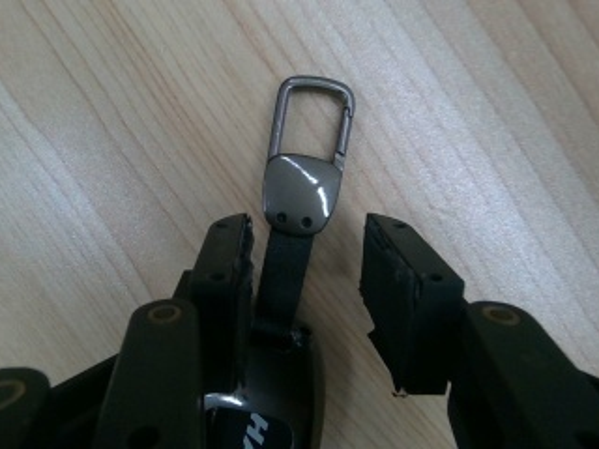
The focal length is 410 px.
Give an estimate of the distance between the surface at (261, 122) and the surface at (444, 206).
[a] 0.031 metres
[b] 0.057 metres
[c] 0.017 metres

[b]

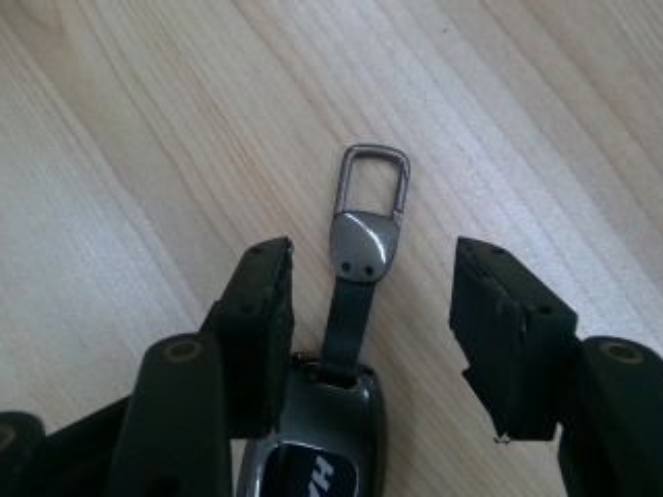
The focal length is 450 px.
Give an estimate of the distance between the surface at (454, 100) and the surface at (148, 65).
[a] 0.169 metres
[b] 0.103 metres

[b]

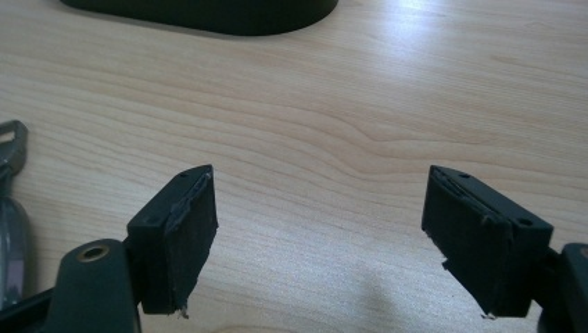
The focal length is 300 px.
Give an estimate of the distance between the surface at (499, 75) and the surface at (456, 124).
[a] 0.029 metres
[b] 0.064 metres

[b]

